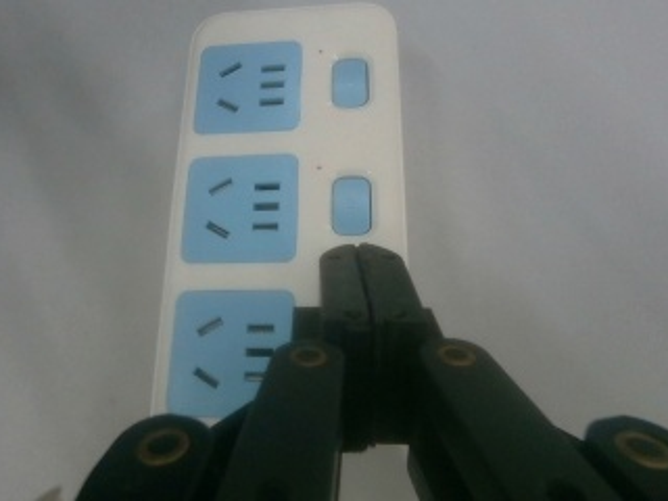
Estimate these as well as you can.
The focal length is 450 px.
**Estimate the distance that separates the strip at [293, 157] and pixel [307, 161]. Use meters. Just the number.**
0.005

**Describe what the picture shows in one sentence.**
A dark robotic gripper with closed fingers reaches over a white power strip with blue sockets and blue switches, lying on a plain pale grey surface.

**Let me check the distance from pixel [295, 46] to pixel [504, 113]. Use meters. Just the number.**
0.079

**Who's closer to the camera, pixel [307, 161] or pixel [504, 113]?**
pixel [307, 161]

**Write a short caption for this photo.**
Gripper over a power strip

